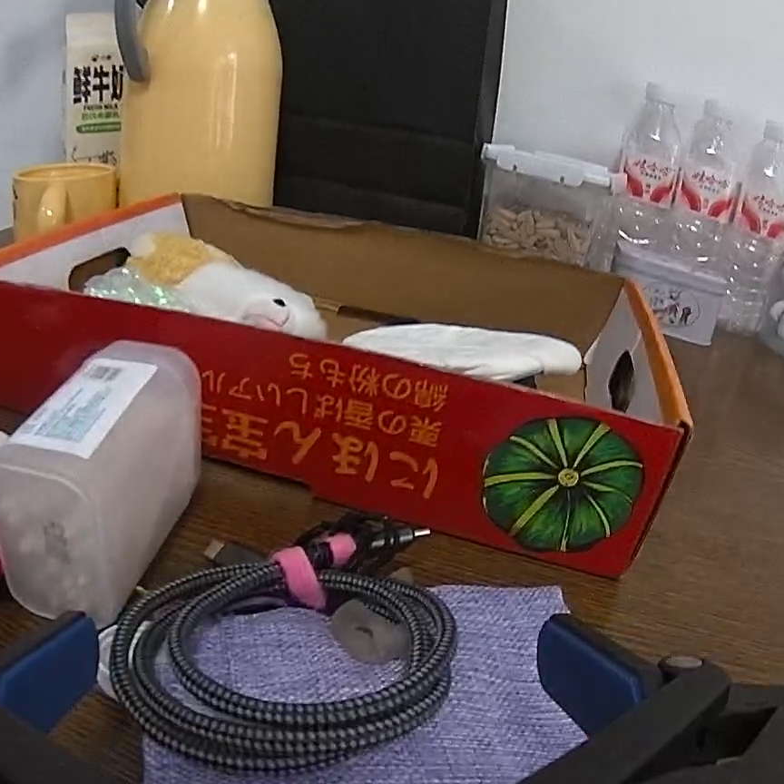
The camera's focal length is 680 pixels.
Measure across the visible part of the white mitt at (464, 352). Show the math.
Real span ≈ 11.4 cm
Opposite edges: (343, 339), (581, 365)
Span in pixels = √((581 - 343)² + (365 - 339)²) = 239 px
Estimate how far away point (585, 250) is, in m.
0.543
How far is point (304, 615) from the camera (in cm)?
20.3
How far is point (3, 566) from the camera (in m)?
0.201
